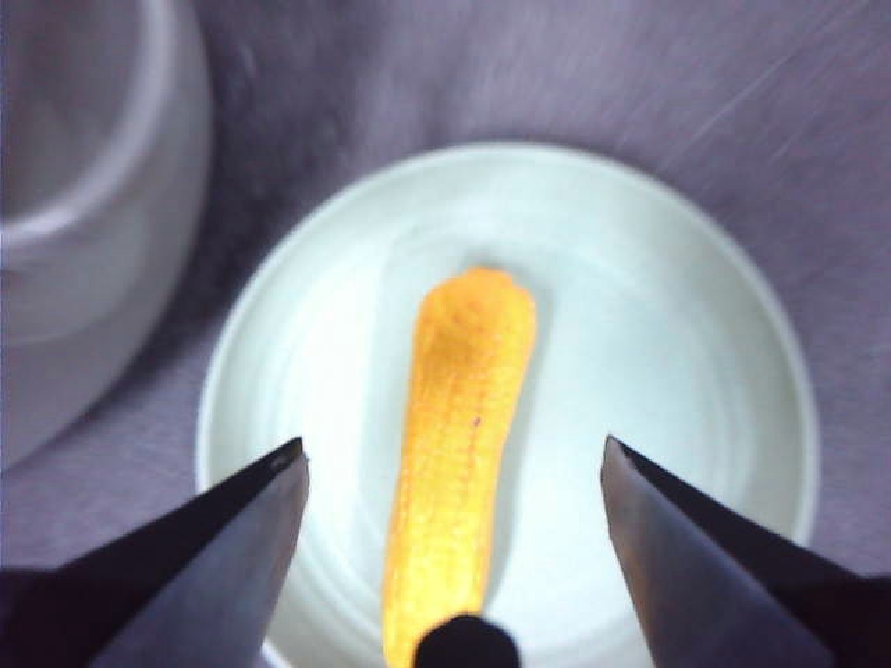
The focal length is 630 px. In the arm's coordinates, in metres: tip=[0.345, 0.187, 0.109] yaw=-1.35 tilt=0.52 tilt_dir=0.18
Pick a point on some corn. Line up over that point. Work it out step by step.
Corn: pixel (460, 446)
Going straight down, the gripper lands at: (449, 445)
Error right in the image ≈ 0.003 m
Error up in the image ≈ 0.000 m
Image right, in the arm's axes = (cos(yaw), sin(yaw)) = (cos(-1.35), sin(-1.35)) = (0.219, -0.976)
Image up, in the arm's axes = (-sin(yaw), cos(yaw)) = (0.976, 0.219)
Move = error right × image right + error up × image up = 0.003 × (0.219, -0.976) + 0.000 × (0.976, 0.219) = (0.001, -0.003) m
Target = tip + move = (0.345, 0.187) + (0.001, -0.003) = (0.346, 0.184) m
Distance to move = √(0.001² + (-0.003)²) = 0.003 m
Lined up before moving (within 0.02 m)? 0.003 < 0.02, so yes
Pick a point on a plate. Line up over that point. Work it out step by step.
Plate: pixel (668, 308)
Going straight down, the gripper lands at: (449, 445)
Error right in the image ≈ 0.080 m
Error up in the image ≈ 0.050 m
Image right, in the arm's axes = (cos(yaw), sin(yaw)) = (cos(-1.35), sin(-1.35)) = (0.219, -0.976)
Image up, in the arm's axes = (-sin(yaw), cos(yaw)) = (0.976, 0.219)
Move = error right × image right + error up × image up = 0.080 × (0.219, -0.976) + 0.050 × (0.976, 0.219) = (0.066, -0.067) m
Target = tip + move = (0.345, 0.187) + (0.066, -0.067) = (0.411, 0.120) m
Distance to move = √(0.066² + (-0.067)²) = 0.094 m
Lined up before moving (within 0.02 m)? 0.094 ≥ 0.02, so no
